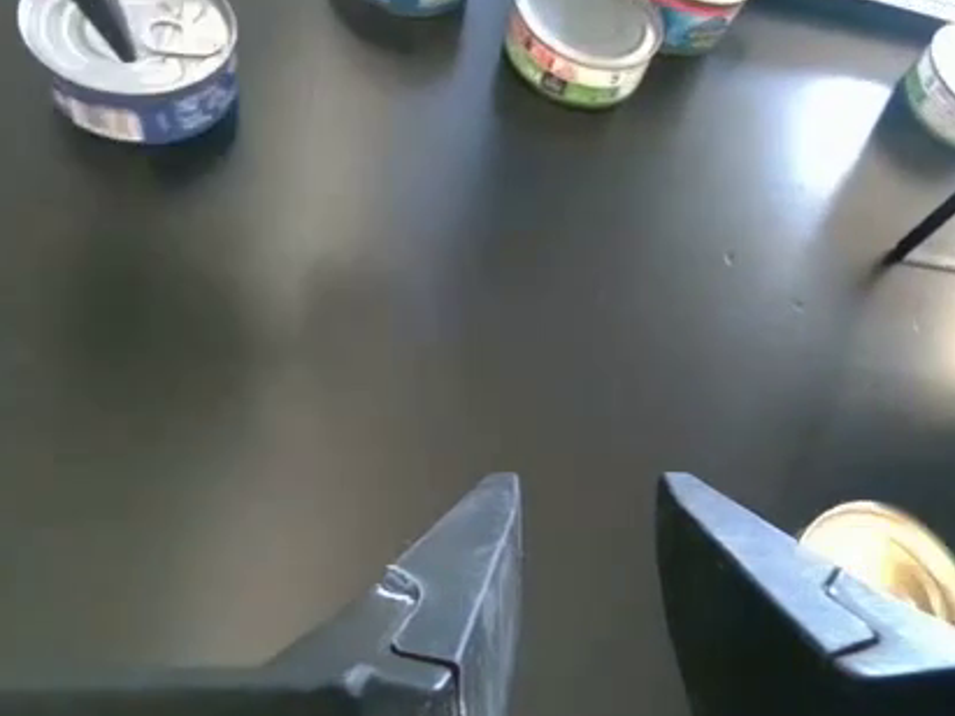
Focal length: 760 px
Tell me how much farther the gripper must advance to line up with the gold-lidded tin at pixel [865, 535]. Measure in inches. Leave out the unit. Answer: 6.6
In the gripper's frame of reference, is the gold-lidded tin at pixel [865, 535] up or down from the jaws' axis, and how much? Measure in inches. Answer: down 4.2
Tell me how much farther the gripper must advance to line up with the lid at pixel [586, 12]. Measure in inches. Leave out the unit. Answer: 14.8
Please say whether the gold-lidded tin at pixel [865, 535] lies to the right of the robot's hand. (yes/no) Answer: yes
